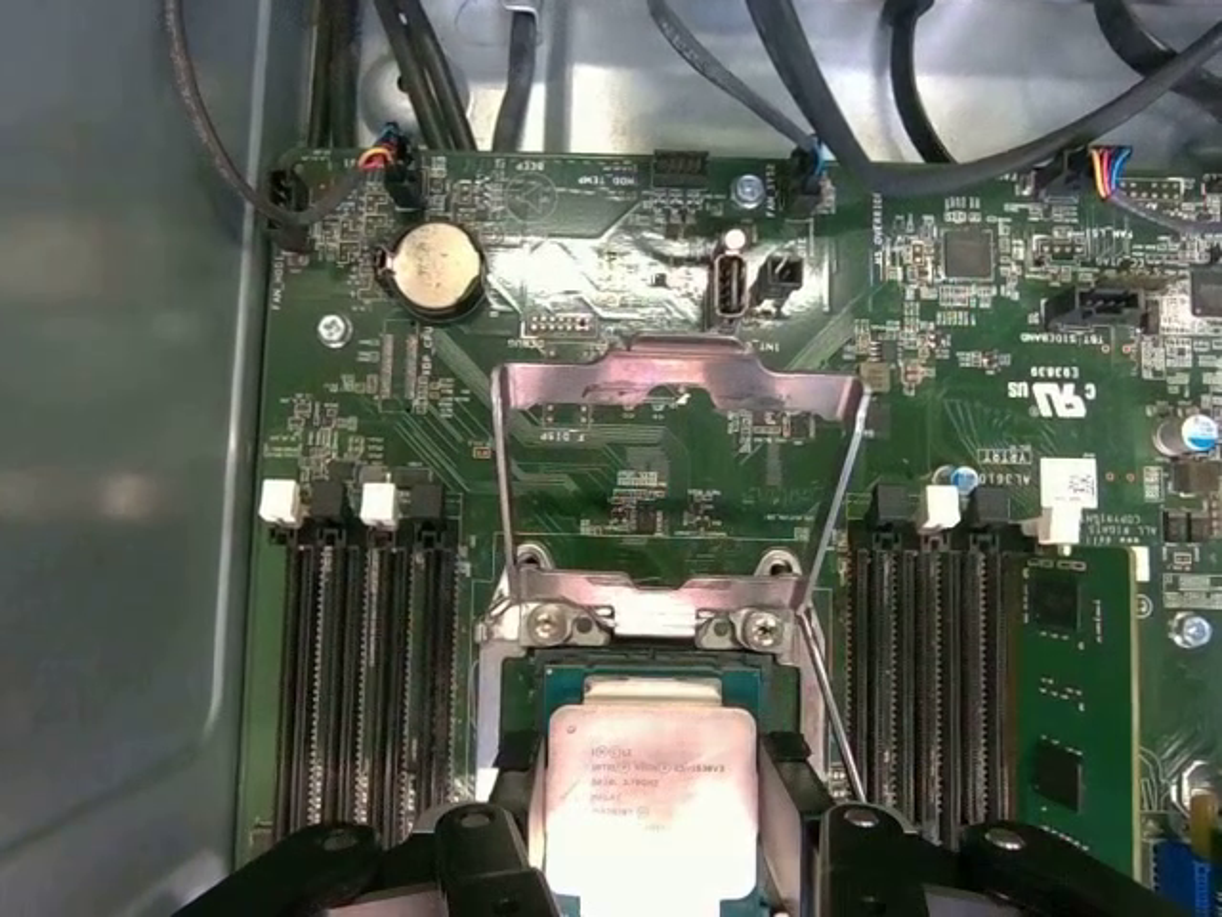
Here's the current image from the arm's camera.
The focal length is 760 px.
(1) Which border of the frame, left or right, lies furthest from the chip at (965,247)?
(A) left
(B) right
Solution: A
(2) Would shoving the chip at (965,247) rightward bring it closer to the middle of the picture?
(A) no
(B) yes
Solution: A
